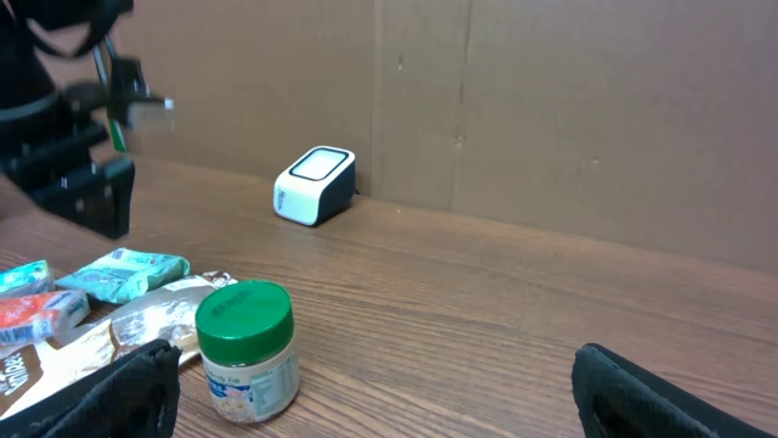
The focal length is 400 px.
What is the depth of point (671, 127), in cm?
48.7
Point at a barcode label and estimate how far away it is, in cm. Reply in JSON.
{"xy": [17, 335], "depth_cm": 33.7}
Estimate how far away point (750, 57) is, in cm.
43.5
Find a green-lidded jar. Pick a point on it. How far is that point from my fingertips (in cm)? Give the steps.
Where the fingertips would meet: pixel (384, 362), depth ≈ 9.5 cm
Green-lidded jar: pixel (244, 318), depth ≈ 26.9 cm
Ahead = object depth - fingertip depth = 26.9 - 9.5 = 17.4 cm
Right of the fingertips ≈ -9.6 cm
Down from the fingertips ≈ 3.4 cm
Distance = √(ahead² + right² + down²) = √(17.4² + (-9.6)² + 3.4²) = 20.2 cm
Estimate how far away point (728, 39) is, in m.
0.436
